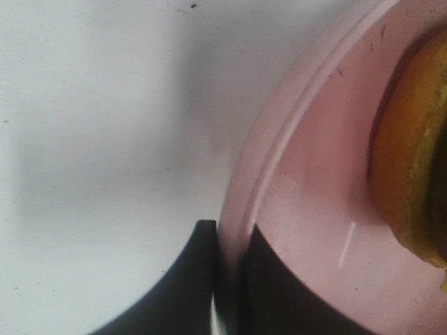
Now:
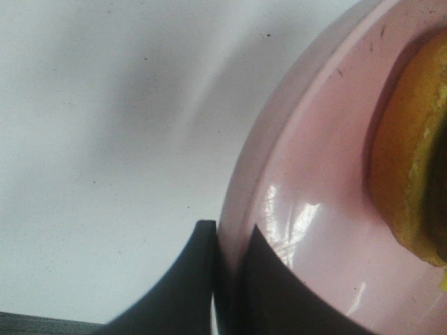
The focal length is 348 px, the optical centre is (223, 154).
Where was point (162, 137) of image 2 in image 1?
[70, 217]
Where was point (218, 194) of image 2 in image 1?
hidden
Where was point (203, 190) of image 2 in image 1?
[168, 255]
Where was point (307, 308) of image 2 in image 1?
on the gripper
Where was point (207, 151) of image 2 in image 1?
[149, 207]
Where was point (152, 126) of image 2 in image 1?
[47, 209]
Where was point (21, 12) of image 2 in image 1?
out of view
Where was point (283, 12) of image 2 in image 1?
out of view
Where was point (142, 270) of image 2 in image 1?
out of view
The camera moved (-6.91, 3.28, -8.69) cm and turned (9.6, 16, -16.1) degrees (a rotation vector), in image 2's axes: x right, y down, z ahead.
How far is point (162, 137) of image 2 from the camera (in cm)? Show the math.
Match in image 1: (70, 217)
Lens distortion: small
Corrected for the turn = (70, 217) rotated by (-9.6, -16, 16.1) degrees = (-100, 226)
Disparity in x = -100 - 162 = -262 px
Pixels from centre = -100 - 223 = -323 px
Depth = (focal length * move right - pixels from centre * move ahead) / disparity = (348 * (-6.91) - (-323) * (-8.69)) / (-262) = (-2404.68 - 2806.87) / (-262) = -5211.55 / (-262) = 19.9 cm
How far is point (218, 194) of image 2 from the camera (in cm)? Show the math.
Match in image 1: hidden, so can't triangulate
Depth ~ 22.9 cm
